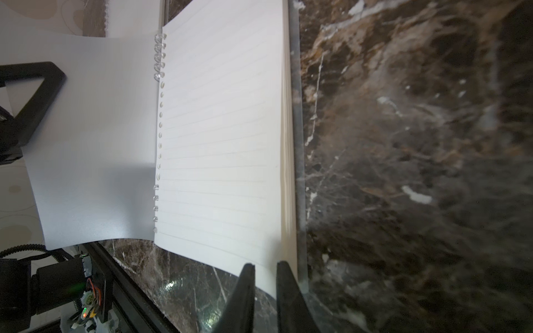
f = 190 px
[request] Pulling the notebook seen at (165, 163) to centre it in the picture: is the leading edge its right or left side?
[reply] right
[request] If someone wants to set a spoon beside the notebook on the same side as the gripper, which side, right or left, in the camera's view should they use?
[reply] right
